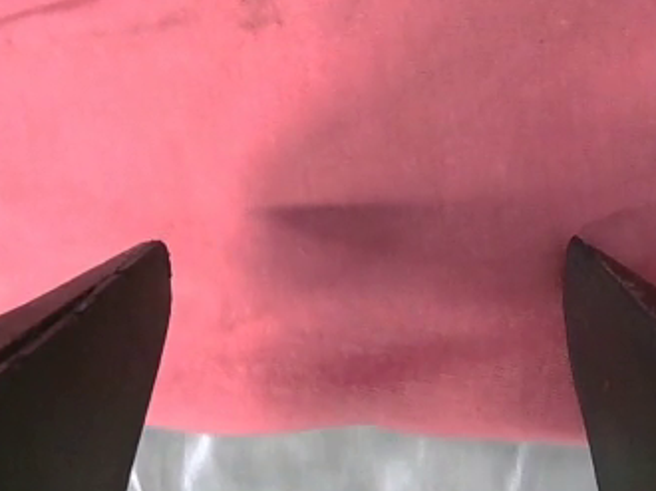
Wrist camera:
Of the point at column 368, row 162 and the point at column 364, row 476, the one sitting further away is the point at column 364, row 476.
The distance from the point at column 263, row 70 to the point at column 311, row 303 is 5 cm.
From where the picture was taken, the point at column 497, row 384 is about 17 cm away.
The distance from the camera to the point at column 311, row 303 comes out to 18 cm.
